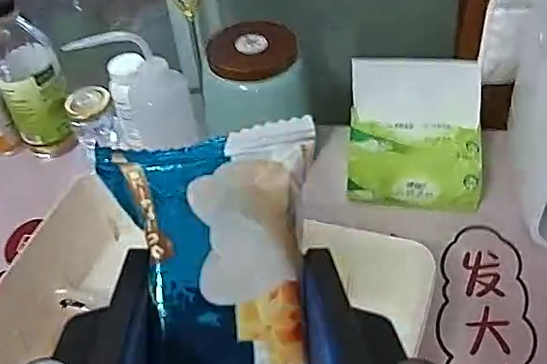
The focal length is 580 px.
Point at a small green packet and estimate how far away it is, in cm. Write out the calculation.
Location: (394, 166)
Endpoints: (410, 207), (419, 126)
Span in pixels = sqrt((419 - 410)^2 + (207 - 126)^2) = 81 px
True span: about 7.5 cm
Distance from the camera = focal length * true span / span in pixels = 580 * 7.5 / 81 = 53.7 cm
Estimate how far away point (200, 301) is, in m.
0.103
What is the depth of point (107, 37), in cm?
63.8
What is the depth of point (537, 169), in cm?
43.1
